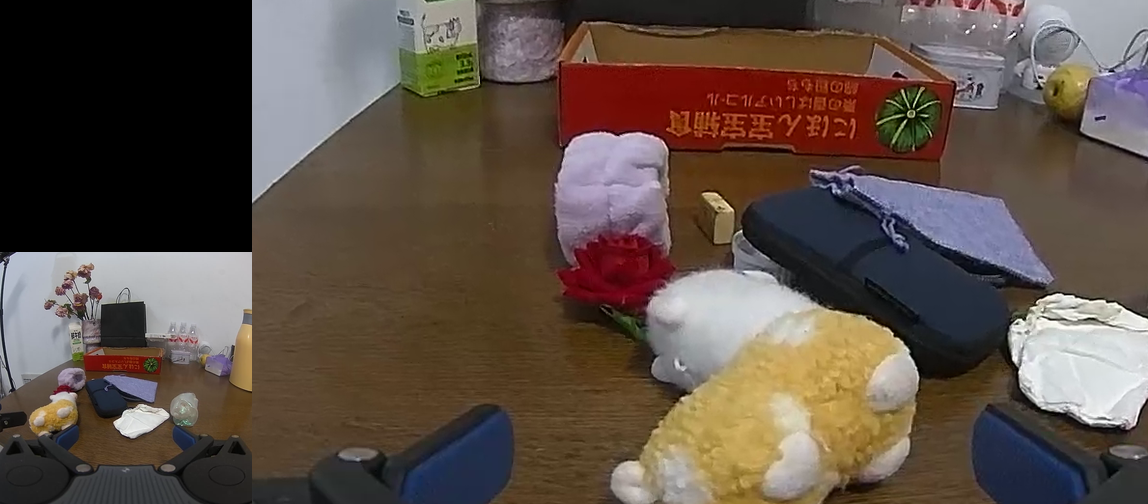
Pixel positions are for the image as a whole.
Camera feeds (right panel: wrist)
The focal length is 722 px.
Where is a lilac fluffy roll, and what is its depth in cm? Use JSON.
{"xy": [612, 209], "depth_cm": 35.4}
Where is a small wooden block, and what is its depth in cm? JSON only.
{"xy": [716, 214], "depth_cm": 42.0}
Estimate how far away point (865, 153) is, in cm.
59.9
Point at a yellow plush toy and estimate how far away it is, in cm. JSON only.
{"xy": [787, 450], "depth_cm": 19.9}
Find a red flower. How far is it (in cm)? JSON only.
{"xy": [617, 272], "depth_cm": 32.8}
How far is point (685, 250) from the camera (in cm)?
41.8
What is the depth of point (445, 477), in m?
0.11
